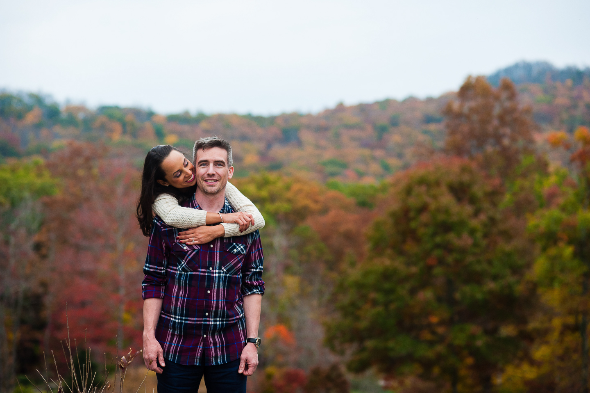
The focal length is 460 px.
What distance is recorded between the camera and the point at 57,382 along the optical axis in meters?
2.31

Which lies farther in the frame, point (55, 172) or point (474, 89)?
point (55, 172)

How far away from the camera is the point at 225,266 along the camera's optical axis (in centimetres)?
229

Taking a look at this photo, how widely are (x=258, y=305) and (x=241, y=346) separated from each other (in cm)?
23

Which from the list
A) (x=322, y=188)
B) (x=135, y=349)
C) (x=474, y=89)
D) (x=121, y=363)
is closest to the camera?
(x=121, y=363)

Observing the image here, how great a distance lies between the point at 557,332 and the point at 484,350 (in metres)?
2.00

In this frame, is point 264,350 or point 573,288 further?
point 264,350

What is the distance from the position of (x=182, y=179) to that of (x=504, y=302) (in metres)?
11.7

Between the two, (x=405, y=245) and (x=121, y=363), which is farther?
(x=405, y=245)

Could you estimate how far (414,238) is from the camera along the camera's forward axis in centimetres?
1288

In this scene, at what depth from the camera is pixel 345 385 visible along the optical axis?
1358 centimetres

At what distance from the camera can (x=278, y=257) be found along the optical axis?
2323cm

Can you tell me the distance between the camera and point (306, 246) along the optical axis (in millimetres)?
27297

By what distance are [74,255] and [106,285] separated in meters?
2.80

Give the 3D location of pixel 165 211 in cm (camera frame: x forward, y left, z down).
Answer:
(229, 64, 7)

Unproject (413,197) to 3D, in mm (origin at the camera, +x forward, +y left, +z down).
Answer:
(12469, -3171, 16)

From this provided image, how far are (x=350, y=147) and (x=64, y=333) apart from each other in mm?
62359

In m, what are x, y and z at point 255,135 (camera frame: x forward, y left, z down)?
(77.81, 6.62, -10.25)

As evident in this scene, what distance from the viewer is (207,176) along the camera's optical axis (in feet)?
7.65

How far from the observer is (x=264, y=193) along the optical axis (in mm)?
32594

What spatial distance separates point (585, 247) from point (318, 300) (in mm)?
15552

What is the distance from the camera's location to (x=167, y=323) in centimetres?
222

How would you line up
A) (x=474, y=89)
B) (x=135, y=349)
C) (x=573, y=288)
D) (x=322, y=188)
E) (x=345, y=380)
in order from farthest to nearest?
1. (x=322, y=188)
2. (x=474, y=89)
3. (x=135, y=349)
4. (x=345, y=380)
5. (x=573, y=288)
